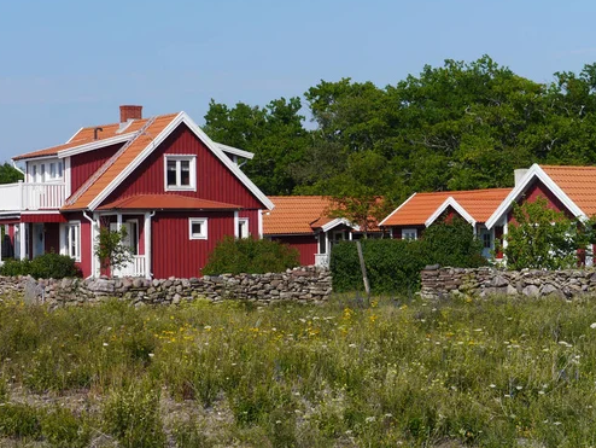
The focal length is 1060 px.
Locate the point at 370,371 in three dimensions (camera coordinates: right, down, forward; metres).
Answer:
(0.83, 1.67, 12.02)

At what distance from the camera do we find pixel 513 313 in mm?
17859

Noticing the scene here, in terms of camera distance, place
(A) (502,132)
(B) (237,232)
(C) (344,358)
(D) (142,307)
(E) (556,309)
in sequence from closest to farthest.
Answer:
(C) (344,358), (E) (556,309), (D) (142,307), (B) (237,232), (A) (502,132)

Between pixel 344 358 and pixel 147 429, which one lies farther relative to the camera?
pixel 344 358

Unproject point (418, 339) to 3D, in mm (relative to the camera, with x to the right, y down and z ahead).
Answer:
(1630, 1574, 14450)

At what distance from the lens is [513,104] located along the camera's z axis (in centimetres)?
7002

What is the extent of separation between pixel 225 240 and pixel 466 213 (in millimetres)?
13485

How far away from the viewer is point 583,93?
70.6m

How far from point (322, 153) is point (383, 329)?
60.2 m

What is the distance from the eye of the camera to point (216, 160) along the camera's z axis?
135ft

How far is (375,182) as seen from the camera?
5208 cm

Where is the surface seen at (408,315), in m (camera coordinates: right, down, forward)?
(1.83, 1.52, 17.60)

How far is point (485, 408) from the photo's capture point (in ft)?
35.6

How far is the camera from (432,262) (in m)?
33.7

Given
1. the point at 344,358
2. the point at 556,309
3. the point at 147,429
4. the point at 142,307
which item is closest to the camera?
the point at 147,429

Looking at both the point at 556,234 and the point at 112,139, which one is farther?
the point at 112,139

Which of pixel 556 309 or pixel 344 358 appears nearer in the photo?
pixel 344 358

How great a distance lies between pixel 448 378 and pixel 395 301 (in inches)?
410

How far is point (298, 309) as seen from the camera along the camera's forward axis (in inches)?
812

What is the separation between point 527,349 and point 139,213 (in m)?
26.4

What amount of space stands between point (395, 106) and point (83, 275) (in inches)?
1734

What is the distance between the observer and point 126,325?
53.5 ft

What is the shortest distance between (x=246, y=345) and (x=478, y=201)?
33.3m
